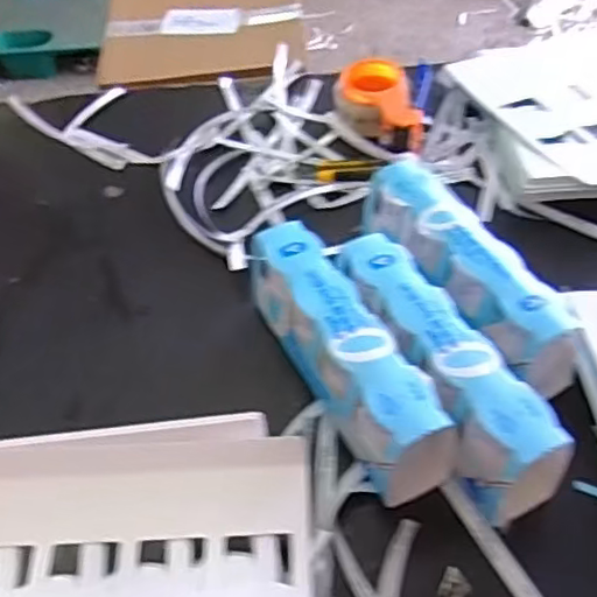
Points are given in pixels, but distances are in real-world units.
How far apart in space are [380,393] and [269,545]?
0.142 m

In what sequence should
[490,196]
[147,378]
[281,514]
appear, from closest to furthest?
1. [281,514]
2. [147,378]
3. [490,196]

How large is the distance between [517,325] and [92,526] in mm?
381

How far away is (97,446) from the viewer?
56.3cm

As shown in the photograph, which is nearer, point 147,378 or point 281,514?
point 281,514

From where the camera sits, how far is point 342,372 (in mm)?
595

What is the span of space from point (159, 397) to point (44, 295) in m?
0.194

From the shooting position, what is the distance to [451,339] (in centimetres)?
60.1

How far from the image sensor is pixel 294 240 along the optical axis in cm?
68.9

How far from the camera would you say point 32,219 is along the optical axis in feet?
2.904

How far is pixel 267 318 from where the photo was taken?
745 mm

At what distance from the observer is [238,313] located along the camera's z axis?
76.2 centimetres

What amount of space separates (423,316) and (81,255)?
0.419 m

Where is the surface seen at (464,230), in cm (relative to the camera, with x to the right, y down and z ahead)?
(15.7, -6.4, 68.1)

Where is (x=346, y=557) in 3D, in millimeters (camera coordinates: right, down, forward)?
(39, 208, 574)

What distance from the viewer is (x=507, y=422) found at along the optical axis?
0.538 meters

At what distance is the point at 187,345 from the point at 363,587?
301 millimetres

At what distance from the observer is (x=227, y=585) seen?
0.518 m

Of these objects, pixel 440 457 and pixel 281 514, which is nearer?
pixel 281 514

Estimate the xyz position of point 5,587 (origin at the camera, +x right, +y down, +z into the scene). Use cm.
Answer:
(-21.3, 21.0, 52.5)

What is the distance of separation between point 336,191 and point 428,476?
388 millimetres

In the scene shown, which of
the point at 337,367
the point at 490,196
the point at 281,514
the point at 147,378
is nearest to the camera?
the point at 281,514

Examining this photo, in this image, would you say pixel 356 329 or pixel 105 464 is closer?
pixel 105 464
